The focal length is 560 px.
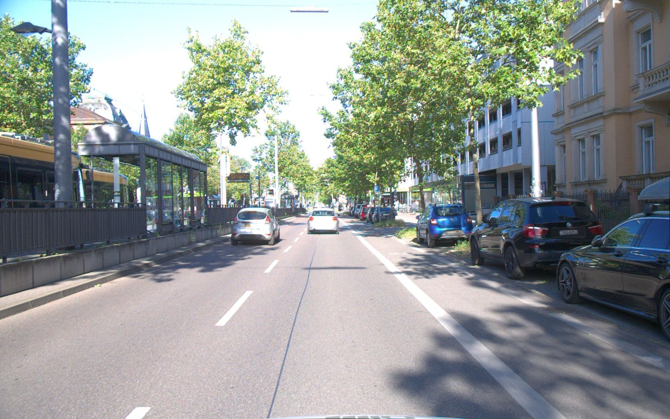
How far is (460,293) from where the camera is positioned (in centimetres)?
1006

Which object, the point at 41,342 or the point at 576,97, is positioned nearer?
the point at 41,342

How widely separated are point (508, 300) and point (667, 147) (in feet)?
56.9

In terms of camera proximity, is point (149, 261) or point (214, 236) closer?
point (149, 261)

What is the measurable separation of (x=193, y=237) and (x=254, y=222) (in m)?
2.30

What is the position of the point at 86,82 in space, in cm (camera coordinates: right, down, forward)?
(-1556, -720, 3454)

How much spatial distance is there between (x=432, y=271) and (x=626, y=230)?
574 cm

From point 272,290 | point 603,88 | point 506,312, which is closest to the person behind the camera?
point 506,312

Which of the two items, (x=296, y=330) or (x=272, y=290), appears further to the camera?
(x=272, y=290)

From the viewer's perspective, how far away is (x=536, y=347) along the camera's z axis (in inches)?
242

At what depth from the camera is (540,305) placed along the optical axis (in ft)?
28.8

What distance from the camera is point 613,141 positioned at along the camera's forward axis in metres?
25.5

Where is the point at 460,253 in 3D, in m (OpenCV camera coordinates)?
(3.70, 1.39, 17.38)

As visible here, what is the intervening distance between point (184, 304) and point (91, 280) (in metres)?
3.01

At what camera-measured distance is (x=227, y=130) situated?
35.3 m

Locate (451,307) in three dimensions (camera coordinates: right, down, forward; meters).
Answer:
(1.69, 1.47, 8.61)

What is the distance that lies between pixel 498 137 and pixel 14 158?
141ft

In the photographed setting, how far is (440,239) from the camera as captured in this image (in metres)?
21.6

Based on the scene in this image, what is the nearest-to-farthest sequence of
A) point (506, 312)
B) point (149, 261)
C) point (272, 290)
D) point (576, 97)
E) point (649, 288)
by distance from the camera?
point (649, 288), point (506, 312), point (272, 290), point (149, 261), point (576, 97)

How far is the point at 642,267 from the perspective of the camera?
23.1 ft

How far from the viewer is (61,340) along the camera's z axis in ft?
20.8

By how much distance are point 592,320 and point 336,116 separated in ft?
65.8

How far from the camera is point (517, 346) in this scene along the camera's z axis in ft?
20.4
